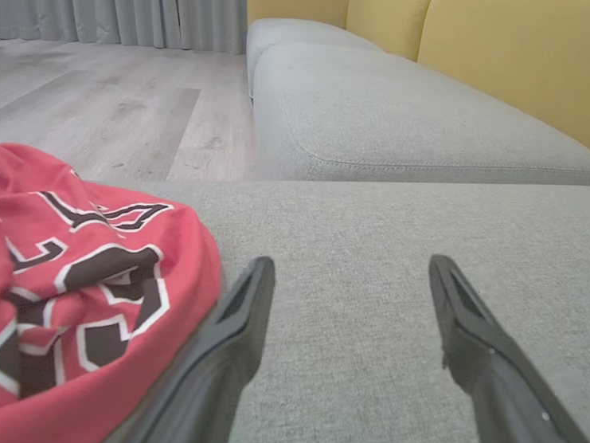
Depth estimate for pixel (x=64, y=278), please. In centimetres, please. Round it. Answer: 16 cm.
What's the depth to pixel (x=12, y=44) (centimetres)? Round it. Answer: 295 cm.
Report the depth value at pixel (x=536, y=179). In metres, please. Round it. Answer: 0.55 m.
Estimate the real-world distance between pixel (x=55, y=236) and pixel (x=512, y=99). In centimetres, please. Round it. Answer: 102 cm.
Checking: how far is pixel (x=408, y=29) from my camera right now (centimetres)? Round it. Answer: 152 cm.
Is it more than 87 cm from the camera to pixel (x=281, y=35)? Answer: Yes.
